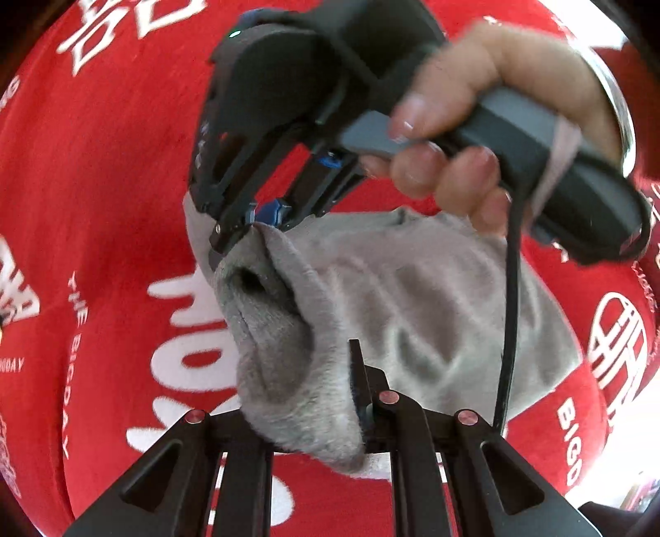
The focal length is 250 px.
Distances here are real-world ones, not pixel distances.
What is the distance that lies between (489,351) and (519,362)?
0.134ft

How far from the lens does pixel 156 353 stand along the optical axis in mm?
240

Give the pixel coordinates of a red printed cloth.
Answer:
[103, 186]

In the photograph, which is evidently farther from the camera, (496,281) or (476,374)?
(496,281)

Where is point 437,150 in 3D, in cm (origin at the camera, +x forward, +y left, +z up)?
(6.8, -3.4, 4.1)

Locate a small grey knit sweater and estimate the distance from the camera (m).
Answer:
(413, 298), 0.254 m

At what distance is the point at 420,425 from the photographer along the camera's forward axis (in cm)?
6.6

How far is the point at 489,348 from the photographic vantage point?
213mm

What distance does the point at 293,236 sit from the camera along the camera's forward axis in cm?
28.6

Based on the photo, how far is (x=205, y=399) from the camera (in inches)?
8.49

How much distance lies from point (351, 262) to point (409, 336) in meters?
0.106

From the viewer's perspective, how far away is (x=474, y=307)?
0.248 metres

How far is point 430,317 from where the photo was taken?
0.238 m

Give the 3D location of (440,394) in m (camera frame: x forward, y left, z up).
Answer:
(0.185, -0.091, -0.096)

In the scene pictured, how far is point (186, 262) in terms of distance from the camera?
309 millimetres

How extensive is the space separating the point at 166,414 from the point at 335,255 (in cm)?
26.0

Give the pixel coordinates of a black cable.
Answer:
[510, 322]

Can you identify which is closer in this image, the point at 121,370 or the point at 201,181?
the point at 201,181

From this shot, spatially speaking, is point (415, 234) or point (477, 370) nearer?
point (477, 370)

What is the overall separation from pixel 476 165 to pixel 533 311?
28.7 centimetres
